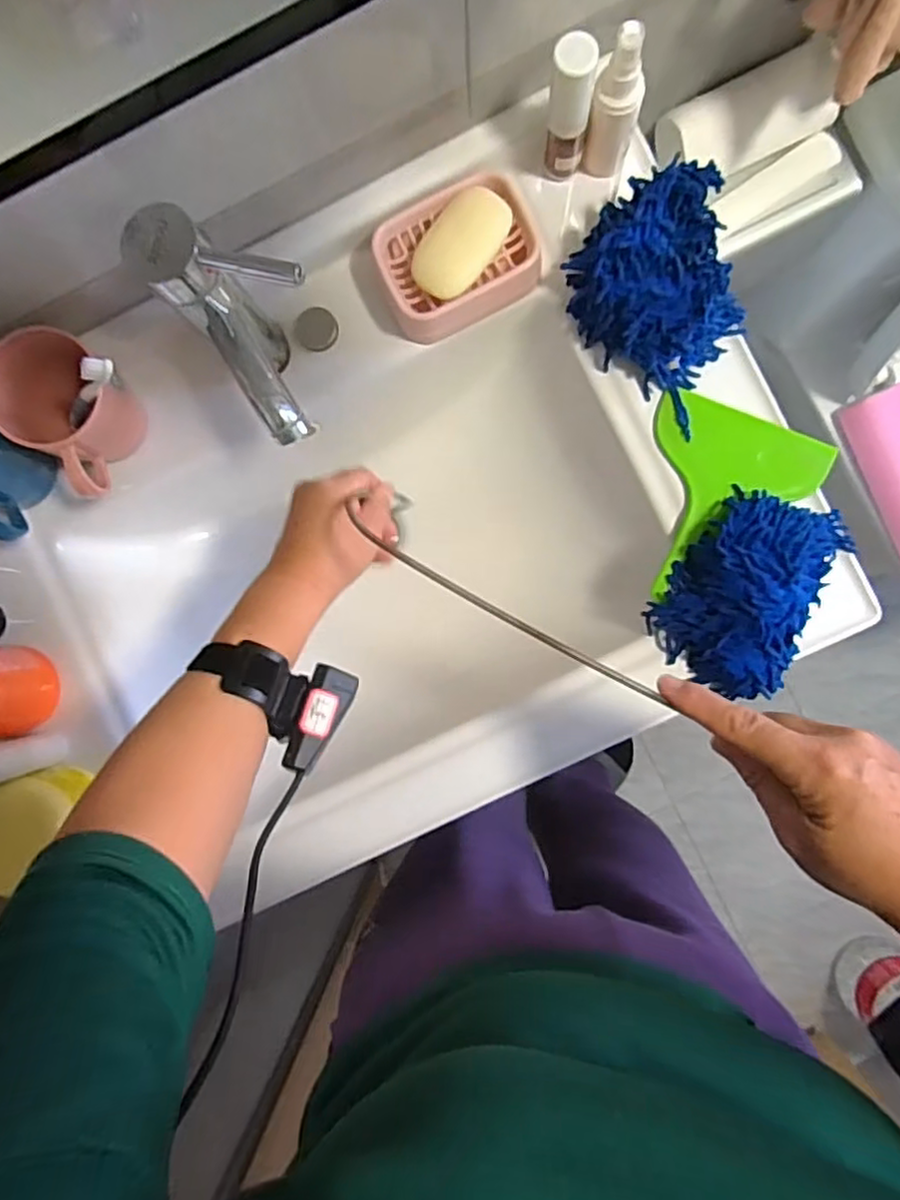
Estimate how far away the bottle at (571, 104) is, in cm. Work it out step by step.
Endpoints: (578, 30), (564, 178)
True span ≈ 10.7 cm
Apparent span = √((578 − 564)² + (178 − 30)²) = 149 px
Focal length ≈ 660 px
Depth = focal length × true span ÷ apparent span = 660 × 10.7 ÷ 149 = 47.4 cm
